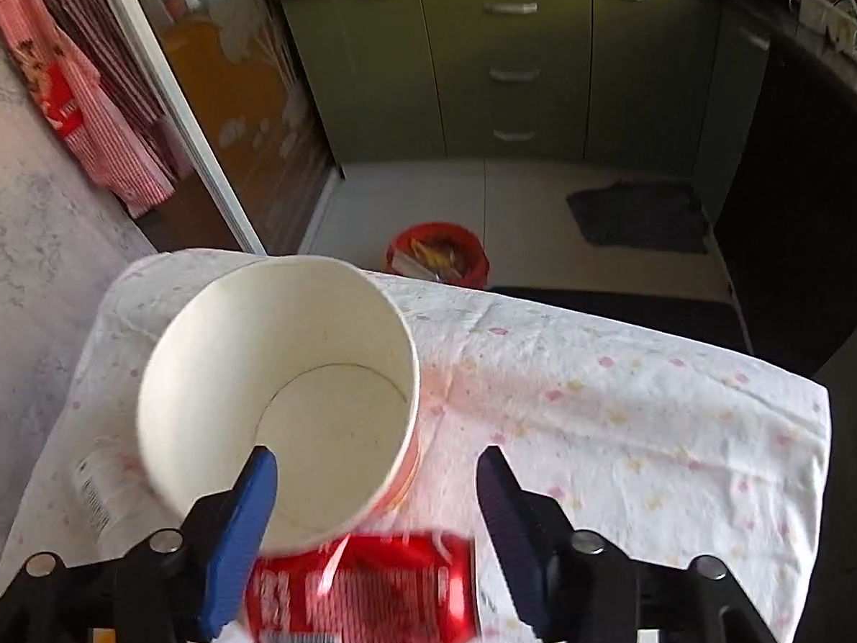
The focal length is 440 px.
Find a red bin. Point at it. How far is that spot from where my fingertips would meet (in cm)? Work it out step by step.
Where the fingertips would meet: pixel (378, 470), depth ≈ 12.9 cm
Red bin: pixel (438, 251), depth ≈ 114.1 cm
Forward = object depth - fingertip depth = 114.1 - 12.9 = 101.2 cm
Right of the fingertips ≈ 16.6 cm
Down from the fingertips ≈ -29.0 cm
Total distance = sqrt(forward^2 + right^2 + down^2) = sqrt(101.2^2 + 16.6^2 + (-29.0)^2) = 106.6 cm
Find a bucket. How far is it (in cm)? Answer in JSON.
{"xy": [280, 395], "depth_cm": 25.8}
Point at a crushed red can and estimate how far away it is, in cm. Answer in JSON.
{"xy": [373, 597], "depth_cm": 18.2}
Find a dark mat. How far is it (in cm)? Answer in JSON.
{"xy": [640, 215], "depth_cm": 117.7}
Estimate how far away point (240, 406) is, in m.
0.241
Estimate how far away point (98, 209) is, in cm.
89.1
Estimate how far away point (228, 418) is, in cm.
23.3
